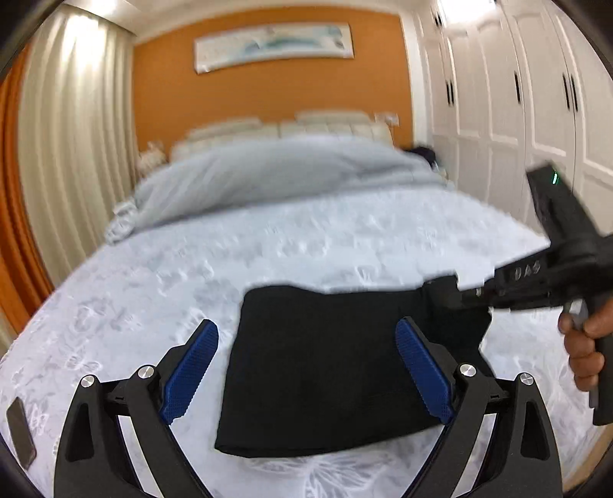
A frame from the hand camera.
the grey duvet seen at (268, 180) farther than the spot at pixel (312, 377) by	0.648 m
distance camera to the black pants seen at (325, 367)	0.246 m
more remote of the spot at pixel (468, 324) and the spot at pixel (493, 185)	The spot at pixel (493, 185)
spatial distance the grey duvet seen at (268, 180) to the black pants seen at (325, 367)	0.787 m
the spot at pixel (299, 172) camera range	0.907 m
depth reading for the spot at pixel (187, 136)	1.578 m
